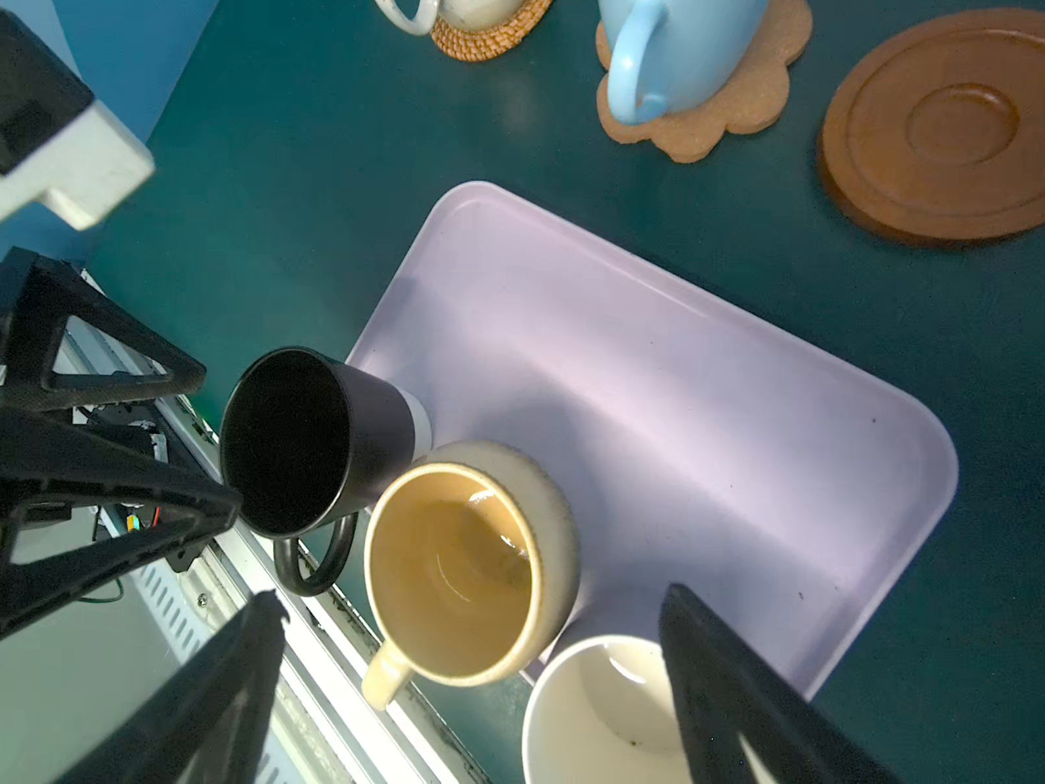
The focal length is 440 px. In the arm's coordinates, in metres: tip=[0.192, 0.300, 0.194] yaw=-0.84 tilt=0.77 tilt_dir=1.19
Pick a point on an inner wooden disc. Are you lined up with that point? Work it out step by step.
Inner wooden disc: at (958, 123)
Going straight down, the gripper lands at: (551, 536)
Error right in the image ≈ 0.196 m
Error up in the image ≈ 0.179 m
Image right, in the arm's axes = (cos(yaw), sin(yaw)) = (cos(-0.84), sin(-0.84)) = (0.667, -0.745)
Image up, in the arm's axes = (-sin(yaw), cos(yaw)) = (0.745, 0.667)
Move = error right · image right + error up · image up = 0.196 · (0.667, -0.745) + 0.179 · (0.745, 0.667) = (0.264, -0.027) m
Target = tip + move = (0.192, 0.300) + (0.264, -0.027) = (0.456, 0.273) m
Distance to move = √(0.264² + (-0.027)²) = 0.265 m
Lined up (within 0.02 m)? 0.265 ≥ 0.02, so no
